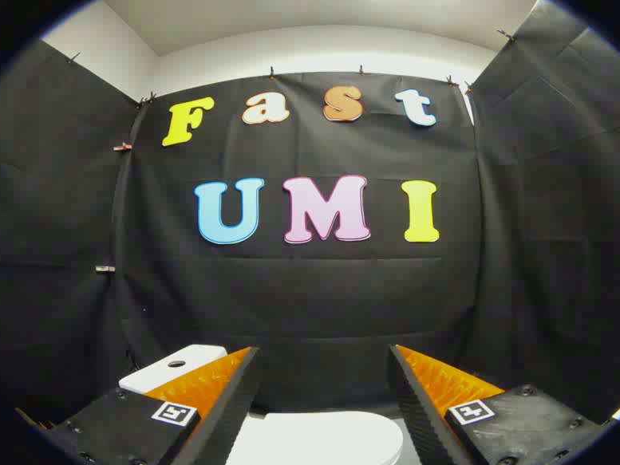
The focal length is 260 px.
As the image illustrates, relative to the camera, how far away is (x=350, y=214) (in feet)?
3.331

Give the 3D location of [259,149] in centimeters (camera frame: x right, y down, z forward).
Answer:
(-23.5, -43.9, 113.8)

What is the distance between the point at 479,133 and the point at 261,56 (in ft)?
4.977

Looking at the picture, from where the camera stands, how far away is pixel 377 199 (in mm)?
1024

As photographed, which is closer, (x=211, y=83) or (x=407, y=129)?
(x=407, y=129)

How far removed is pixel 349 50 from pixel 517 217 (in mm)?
1603

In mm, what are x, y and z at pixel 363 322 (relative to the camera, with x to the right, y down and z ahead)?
(200, 391, 921)

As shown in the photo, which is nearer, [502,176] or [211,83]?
[502,176]

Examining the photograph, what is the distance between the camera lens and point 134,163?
3.758 ft

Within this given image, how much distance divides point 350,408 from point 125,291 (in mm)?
1176

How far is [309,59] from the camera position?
136.6 centimetres

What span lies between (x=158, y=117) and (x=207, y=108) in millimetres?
344

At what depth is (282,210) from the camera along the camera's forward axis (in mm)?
1039

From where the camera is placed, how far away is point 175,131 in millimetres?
1206

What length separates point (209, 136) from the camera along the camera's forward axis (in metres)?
1.180

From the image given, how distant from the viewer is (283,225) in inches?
40.16

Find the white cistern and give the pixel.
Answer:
(172, 367)

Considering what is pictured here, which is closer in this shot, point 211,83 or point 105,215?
point 105,215
